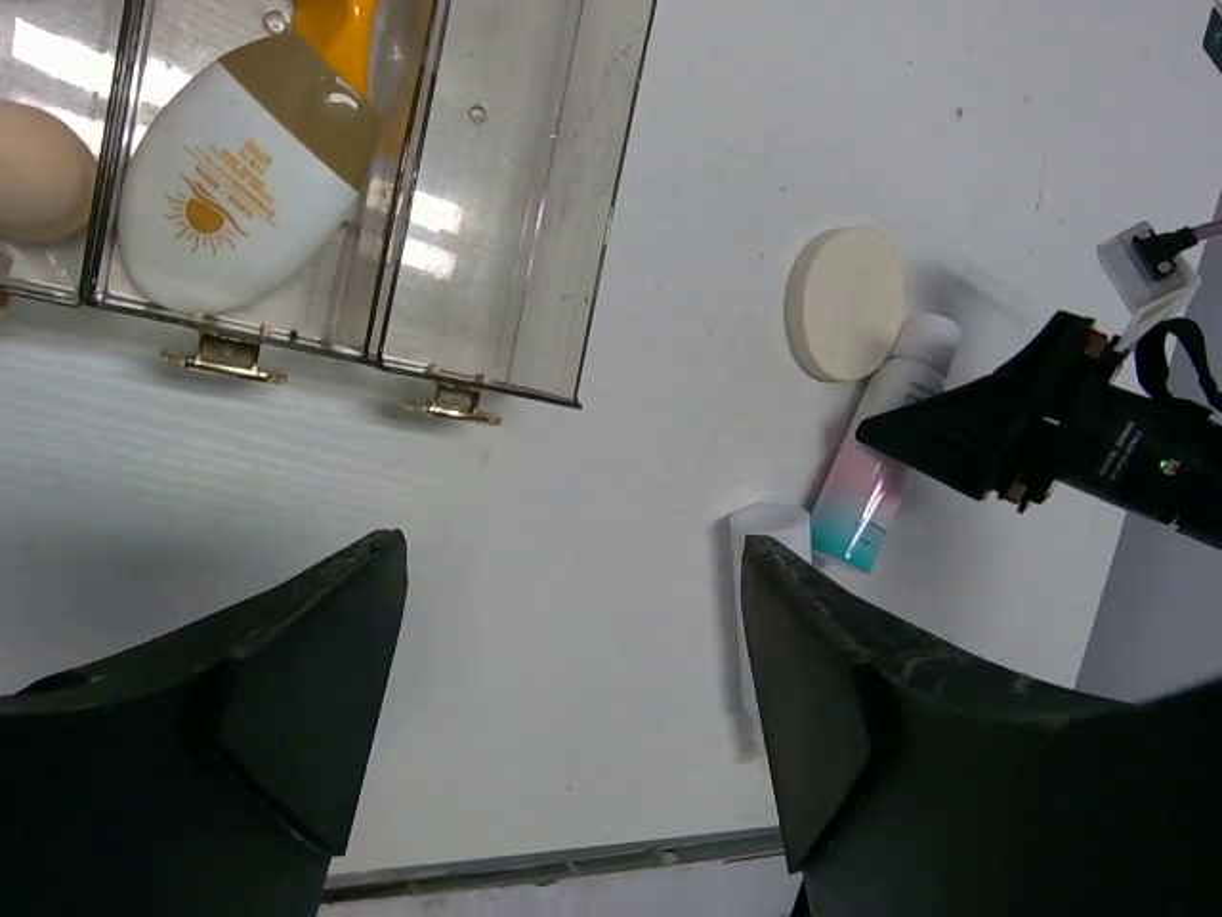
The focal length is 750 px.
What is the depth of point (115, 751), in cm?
6.2
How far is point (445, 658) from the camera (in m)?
0.351
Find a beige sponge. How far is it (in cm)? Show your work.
Location: (39, 172)
Endpoints: (48, 113), (48, 245)
Size in the image = 245 - 113 = 132 px
Physical size ≈ 3.6 cm
Depth = focal length · physical size / size in the image = 750 · 3.6 / 132 = 20.5 cm
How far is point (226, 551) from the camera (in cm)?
29.2
